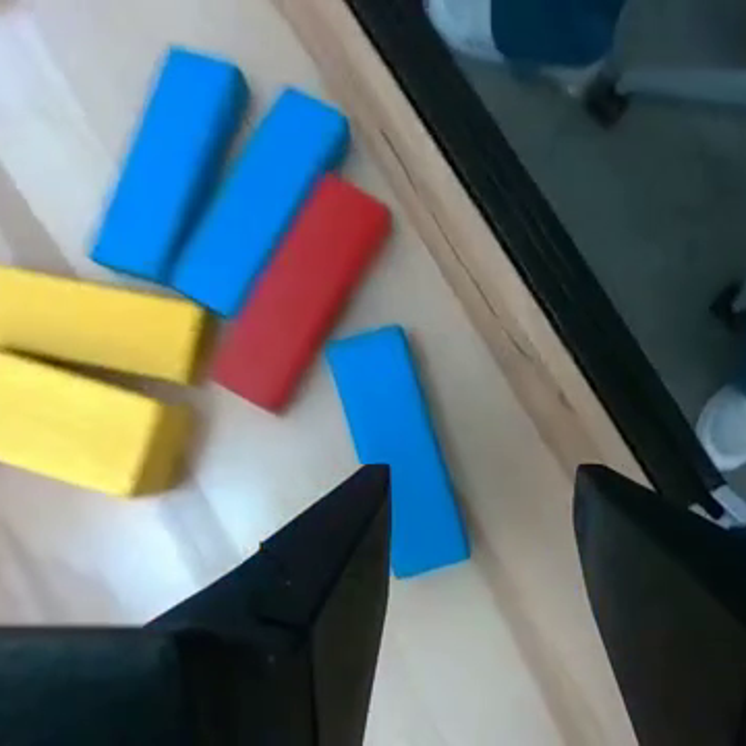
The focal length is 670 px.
To bring the red block at pixel (x=280, y=328) to the yellow block at pixel (x=23, y=413), is the motion to the right or to the left in the image?
a: left b: right
a
To bring the yellow block at pixel (x=23, y=413) to the blue block at pixel (x=369, y=359), should the robot move it toward the left or the right side of the image?
a: right b: left
a
